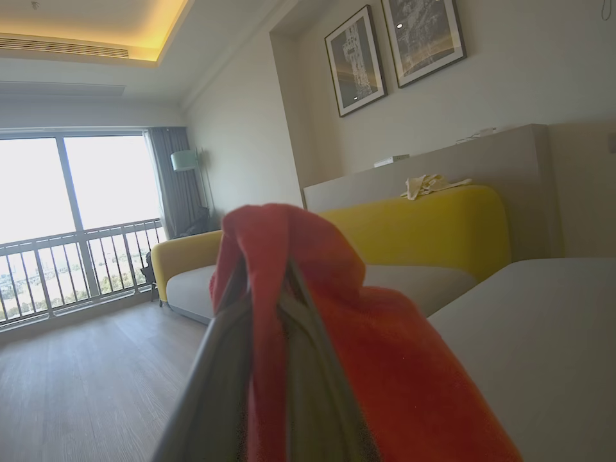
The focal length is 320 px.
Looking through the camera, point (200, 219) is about 327.9 cm away.
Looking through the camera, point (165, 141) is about 315.8 cm away.
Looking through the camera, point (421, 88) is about 178.1 cm away.
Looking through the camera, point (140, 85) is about 279.7 cm away.
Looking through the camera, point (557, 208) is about 137.8 cm away.
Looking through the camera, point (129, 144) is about 319.4 cm away.
